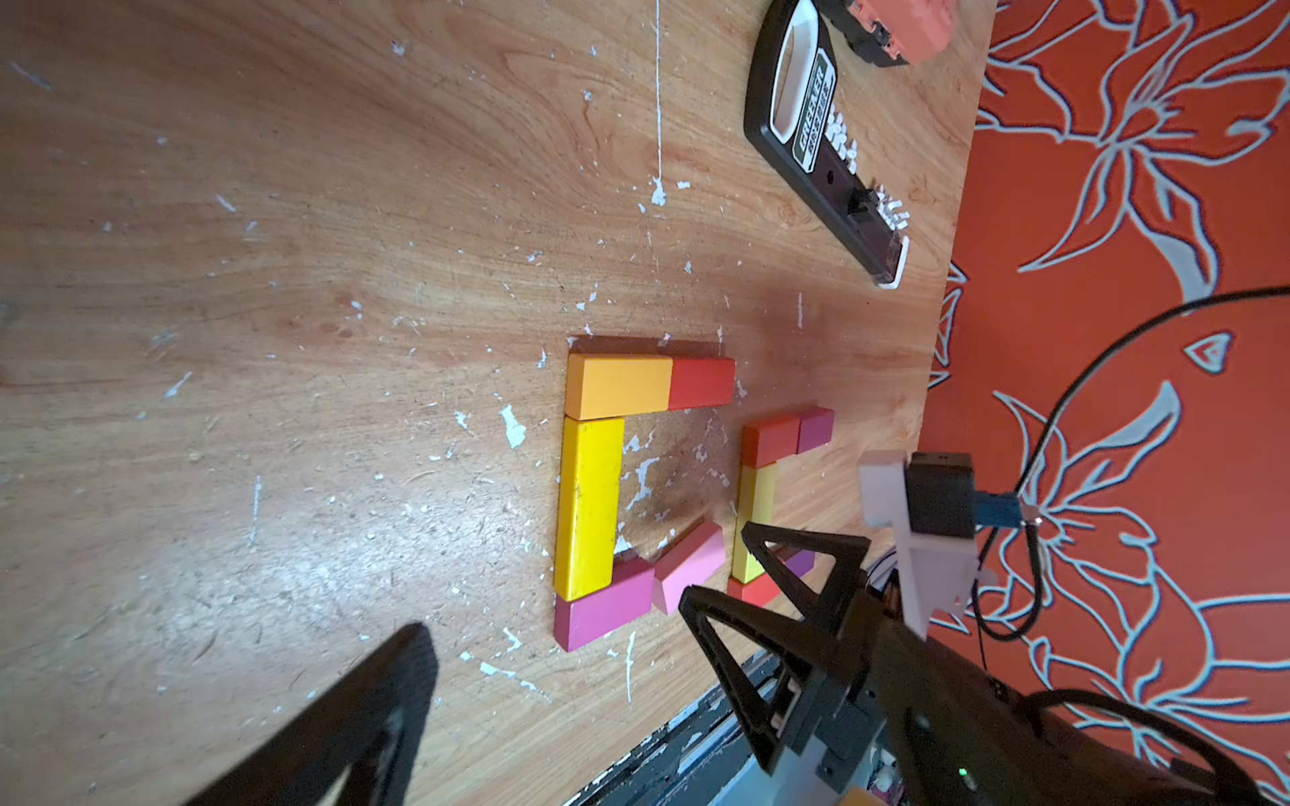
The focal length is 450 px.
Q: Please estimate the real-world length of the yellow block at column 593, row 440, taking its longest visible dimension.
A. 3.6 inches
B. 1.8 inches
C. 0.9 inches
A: A. 3.6 inches
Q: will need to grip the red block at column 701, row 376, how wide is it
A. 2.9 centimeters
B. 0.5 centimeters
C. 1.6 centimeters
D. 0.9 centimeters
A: A. 2.9 centimeters
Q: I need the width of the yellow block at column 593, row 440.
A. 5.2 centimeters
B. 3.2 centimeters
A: B. 3.2 centimeters
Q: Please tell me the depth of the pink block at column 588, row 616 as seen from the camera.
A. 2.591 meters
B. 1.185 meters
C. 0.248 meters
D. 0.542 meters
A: C. 0.248 meters
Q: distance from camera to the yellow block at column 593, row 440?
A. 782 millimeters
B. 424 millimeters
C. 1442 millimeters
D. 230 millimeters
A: D. 230 millimeters
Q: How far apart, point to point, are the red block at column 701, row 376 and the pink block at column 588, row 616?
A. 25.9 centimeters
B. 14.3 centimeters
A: B. 14.3 centimeters
